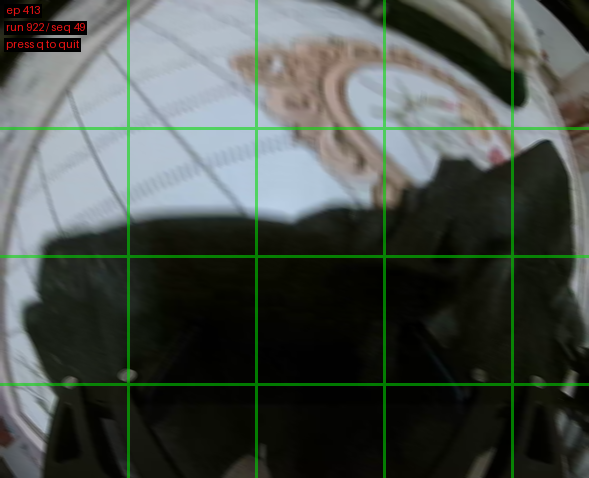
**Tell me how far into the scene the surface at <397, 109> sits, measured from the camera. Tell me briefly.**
Somewhere near 7.4 in.

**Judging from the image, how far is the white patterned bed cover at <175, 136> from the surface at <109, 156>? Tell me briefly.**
The distance is about 2.6 in.

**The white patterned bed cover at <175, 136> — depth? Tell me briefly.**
About 6.4 in.

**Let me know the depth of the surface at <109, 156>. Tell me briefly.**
6.0 in, roughly.

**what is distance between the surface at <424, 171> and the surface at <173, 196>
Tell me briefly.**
8.2 in or so.

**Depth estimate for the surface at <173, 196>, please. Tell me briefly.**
Roughly 6.2 in.

